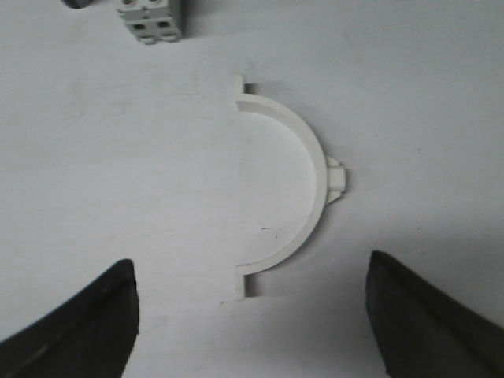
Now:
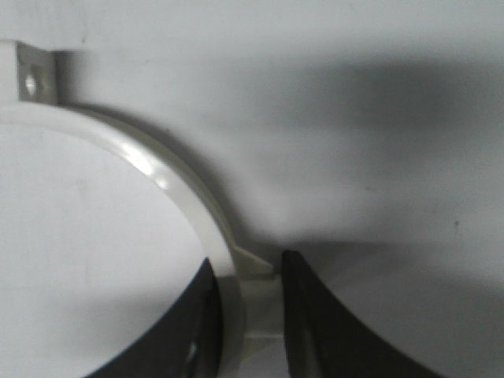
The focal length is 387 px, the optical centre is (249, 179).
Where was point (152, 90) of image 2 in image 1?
[275, 99]
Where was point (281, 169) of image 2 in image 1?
[333, 130]
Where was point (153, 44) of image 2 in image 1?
[276, 82]
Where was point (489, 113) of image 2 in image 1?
[426, 102]
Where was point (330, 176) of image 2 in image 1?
[356, 132]
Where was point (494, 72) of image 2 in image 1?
[425, 85]
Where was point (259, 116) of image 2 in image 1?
[322, 108]
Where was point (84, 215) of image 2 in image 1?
[247, 150]
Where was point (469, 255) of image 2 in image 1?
[428, 166]
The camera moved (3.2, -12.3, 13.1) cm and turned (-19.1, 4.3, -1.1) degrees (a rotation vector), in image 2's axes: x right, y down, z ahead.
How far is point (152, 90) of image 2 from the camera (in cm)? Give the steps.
Same point in image 1: (275, 99)
Lens distortion: small
With the camera's turn undone = (275, 99) rotated by (19.1, -4.3, 1.1) degrees = (250, -51)
Disparity in y = -51 - 90 = -141 px
Pixels from centre = -51 - 179 = -230 px
Depth = (focal length * move down - pixels from centre * move ahead) / disparity = (387 * (-12.3) - (-230) * 13.1) / (-141) = (-4760.1 - (-3013)) / (-141) = -1747.1 / (-141) = 12.4 cm
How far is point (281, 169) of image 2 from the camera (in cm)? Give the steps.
Same point in image 1: (333, 130)
Lens distortion: small
With the camera's turn undone = (333, 130) rotated by (19.1, -4.3, 1.1) degrees = (312, -9)
Disparity in y = -9 - 169 = -178 px
Pixels from centre = -9 - 179 = -188 px
Depth = (focal length * move down - pixels from centre * move ahead) / disparity = (387 * (-12.3) - (-188) * 13.1) / (-178) = (-4760.1 - (-2462.8)) / (-178) = -2297.3 / (-178) = 12.9 cm
